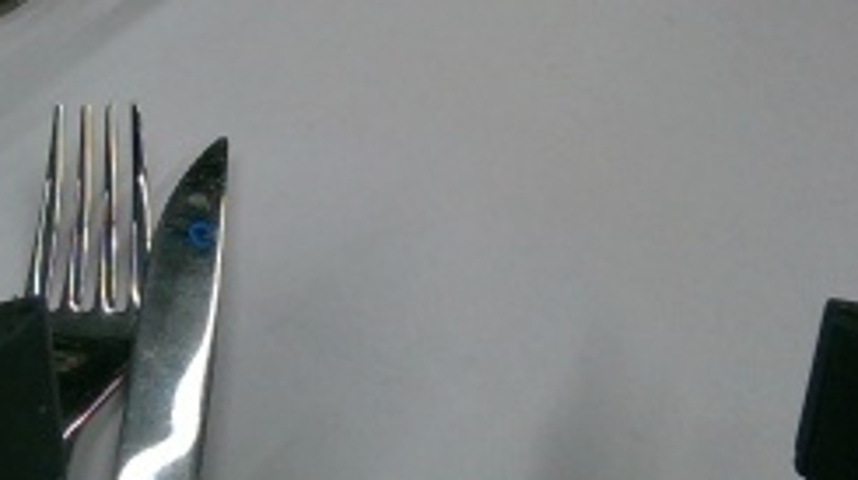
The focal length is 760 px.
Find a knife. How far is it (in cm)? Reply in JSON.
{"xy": [162, 373], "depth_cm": 13.7}
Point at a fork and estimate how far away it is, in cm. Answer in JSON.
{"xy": [89, 306], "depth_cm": 14.8}
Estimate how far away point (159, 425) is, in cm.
13.1
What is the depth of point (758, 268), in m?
0.173
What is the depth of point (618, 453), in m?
0.141
